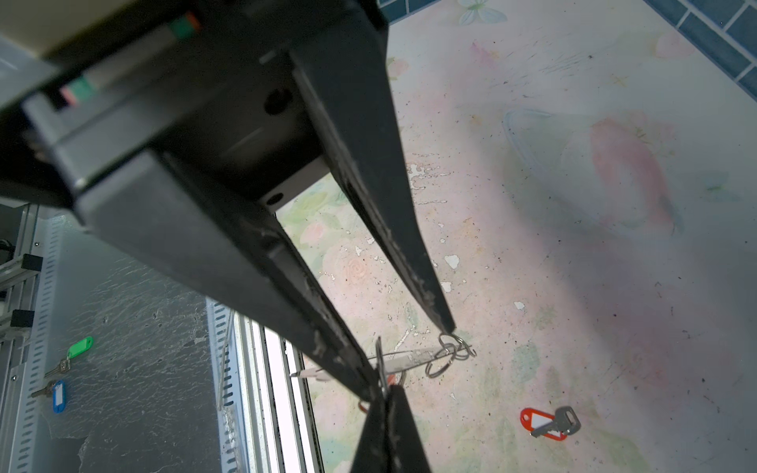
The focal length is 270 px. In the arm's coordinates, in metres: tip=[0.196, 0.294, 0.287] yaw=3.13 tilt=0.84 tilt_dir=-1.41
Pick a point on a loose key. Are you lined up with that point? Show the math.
Loose key: at (549, 422)
Where the gripper would land if it went straight down: (422, 365)
Gap right in the image ≈ 0.142 m
Gap up in the image ≈ -0.056 m
Image right, in the arm's axes = (cos(yaw), sin(yaw)) = (cos(3.13), sin(3.13)) = (-1.000, 0.012)
Image up, in the arm's axes = (-sin(yaw), cos(yaw)) = (-0.012, -1.000)
Move = gap right × image right + gap up × image up = 0.142 × (-1.000, 0.012) + (-0.056) × (-0.012, -1.000) = (-0.141, 0.058) m
New position = tip + move = (0.196, 0.294) + (-0.141, 0.058) = (0.055, 0.352) m
Distance to move = √((-0.141)² + 0.058²) = 0.152 m
Lined up (within 0.02 m)? 0.152 ≥ 0.02, so no
